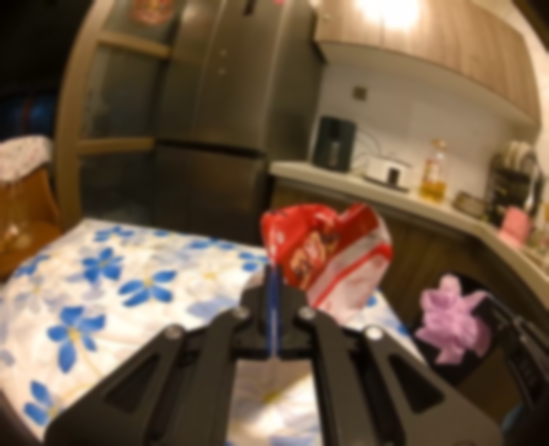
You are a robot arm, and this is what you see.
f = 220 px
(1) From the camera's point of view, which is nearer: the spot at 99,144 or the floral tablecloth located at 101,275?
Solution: floral tablecloth located at 101,275
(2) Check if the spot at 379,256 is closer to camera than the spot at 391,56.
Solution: Yes
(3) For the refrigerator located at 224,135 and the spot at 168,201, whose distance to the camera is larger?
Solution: spot at 168,201
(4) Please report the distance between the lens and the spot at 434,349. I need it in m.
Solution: 0.247
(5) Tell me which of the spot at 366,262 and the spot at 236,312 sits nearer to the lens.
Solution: spot at 236,312
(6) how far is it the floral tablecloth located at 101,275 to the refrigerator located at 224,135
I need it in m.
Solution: 0.737
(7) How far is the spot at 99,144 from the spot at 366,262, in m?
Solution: 1.216
